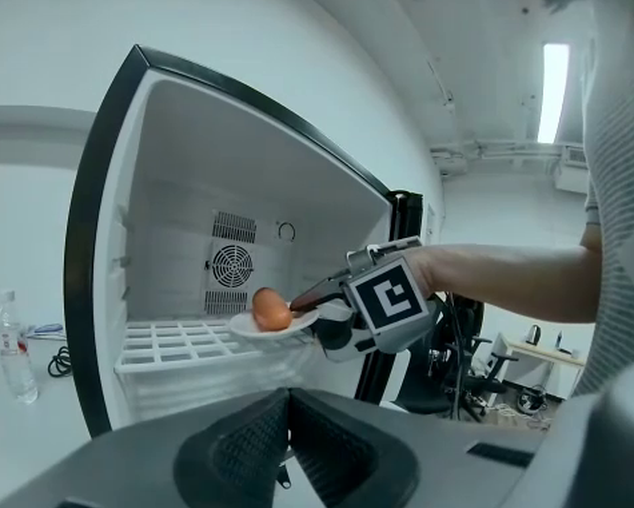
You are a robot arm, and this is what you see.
**Question:** What distance separates the orange carrot @ (x=271, y=309) from the camera (inches)? No need to be exact.
**Answer:** 10 inches.

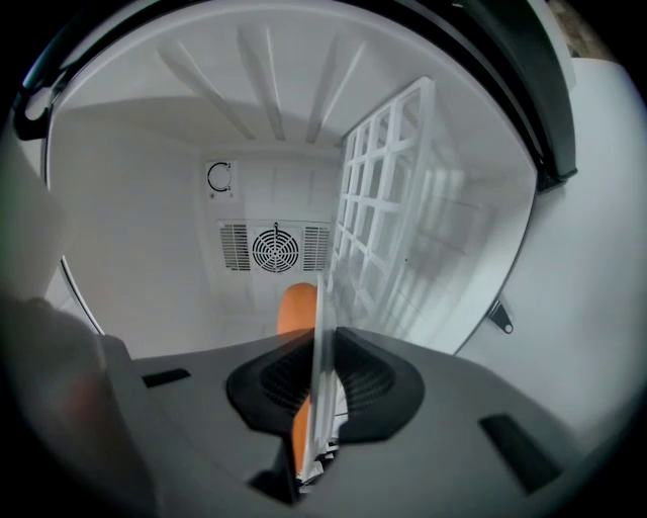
**Question:** What distance separates the round fan grille @ (x=273, y=249) from the camera (inches)? No need to be exact.
**Answer:** 10 inches.

